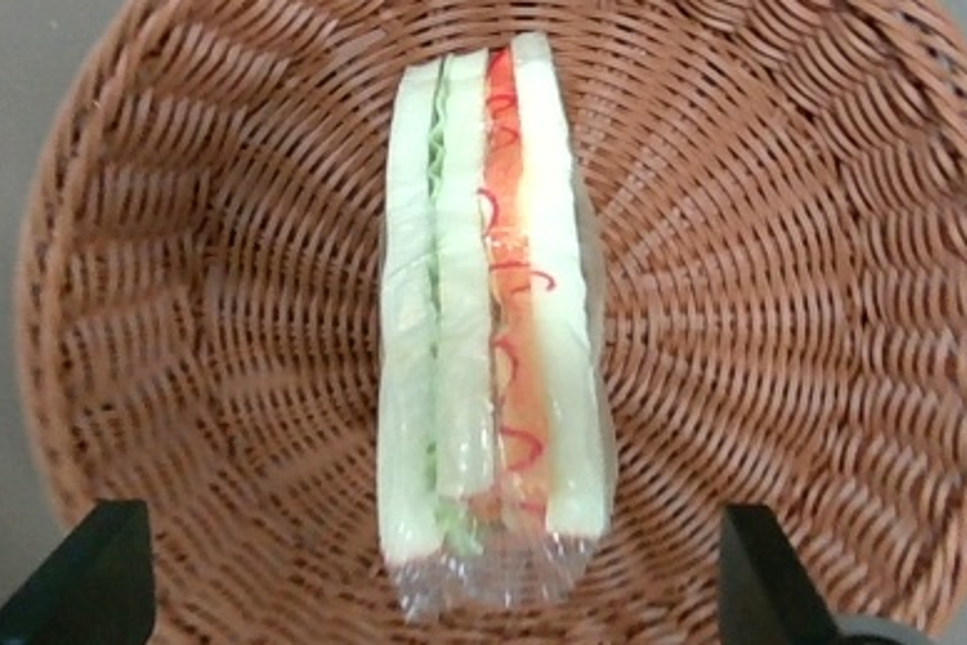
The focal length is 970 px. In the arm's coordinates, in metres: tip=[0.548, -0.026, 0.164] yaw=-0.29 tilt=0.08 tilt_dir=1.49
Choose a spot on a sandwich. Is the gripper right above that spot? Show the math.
Sandwich: pixel (487, 322)
Spot straight below the gripper: (460, 438)
Gap right in the picture ≈ 0.005 m
Gap up in the picture ≈ 0.021 m
Picture right, in the arm's axes = (cos(yaw), sin(yaw)) = (cos(-0.29), sin(-0.29)) = (0.958, -0.286)
Picture up, in the arm's axes = (-sin(yaw), cos(yaw)) = (0.286, 0.958)
Move = gap right · picture right + gap up · picture up = 0.005 · (0.958, -0.286) + 0.021 · (0.286, 0.958) = (0.011, 0.019) m
Target = tip + move = (0.548, -0.026) + (0.011, 0.019) = (0.559, -0.007) m
Distance to move = √(0.011² + 0.019²) = 0.022 m
Lined up (within 0.02 m)? 0.022 ≥ 0.02, so no
